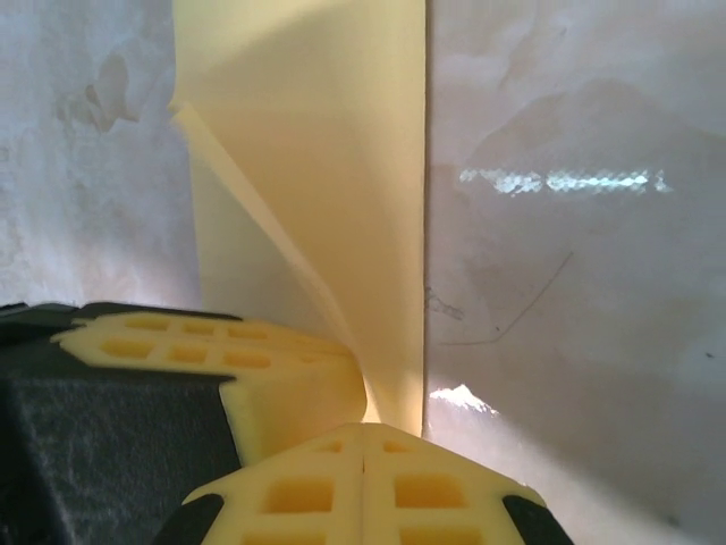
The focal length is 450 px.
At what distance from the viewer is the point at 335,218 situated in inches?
4.55

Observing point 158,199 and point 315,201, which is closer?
point 315,201

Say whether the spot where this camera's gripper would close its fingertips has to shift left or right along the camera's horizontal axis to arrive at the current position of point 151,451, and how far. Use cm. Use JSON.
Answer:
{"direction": "left", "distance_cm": 3.6}

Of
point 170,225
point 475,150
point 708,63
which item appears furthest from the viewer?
point 170,225

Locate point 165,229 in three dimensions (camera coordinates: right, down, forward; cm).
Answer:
(-7.4, -1.8, 16.6)

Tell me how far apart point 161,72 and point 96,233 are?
0.09 m

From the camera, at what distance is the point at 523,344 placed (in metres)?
0.09

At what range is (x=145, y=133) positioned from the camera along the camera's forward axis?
6.40 inches

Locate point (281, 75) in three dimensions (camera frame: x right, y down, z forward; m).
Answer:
(-0.021, -0.053, 0.117)

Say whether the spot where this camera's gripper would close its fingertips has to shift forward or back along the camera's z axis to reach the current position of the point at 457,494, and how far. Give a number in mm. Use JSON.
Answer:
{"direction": "back", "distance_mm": 25}

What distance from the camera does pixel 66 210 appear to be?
0.22 metres

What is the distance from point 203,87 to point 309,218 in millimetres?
58

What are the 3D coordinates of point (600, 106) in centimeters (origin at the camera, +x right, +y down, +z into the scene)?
(4.0, -2.9, 7.5)

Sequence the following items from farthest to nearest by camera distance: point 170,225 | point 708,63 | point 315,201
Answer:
point 170,225 > point 315,201 > point 708,63

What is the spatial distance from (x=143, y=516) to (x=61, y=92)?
0.20 m

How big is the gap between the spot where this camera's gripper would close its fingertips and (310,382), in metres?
0.02

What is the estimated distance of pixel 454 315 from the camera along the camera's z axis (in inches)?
3.94

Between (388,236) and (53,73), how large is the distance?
191mm

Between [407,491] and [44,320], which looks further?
[44,320]

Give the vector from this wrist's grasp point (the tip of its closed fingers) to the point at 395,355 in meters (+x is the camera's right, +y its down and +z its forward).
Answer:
(0.007, -0.016, 0.019)

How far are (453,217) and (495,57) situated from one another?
0.03m

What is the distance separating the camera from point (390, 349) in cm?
11.3

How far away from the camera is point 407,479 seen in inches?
2.75

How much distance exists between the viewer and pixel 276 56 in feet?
0.38

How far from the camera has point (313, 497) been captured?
0.234 ft

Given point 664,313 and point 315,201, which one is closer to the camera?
point 664,313

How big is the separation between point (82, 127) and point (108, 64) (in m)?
0.04
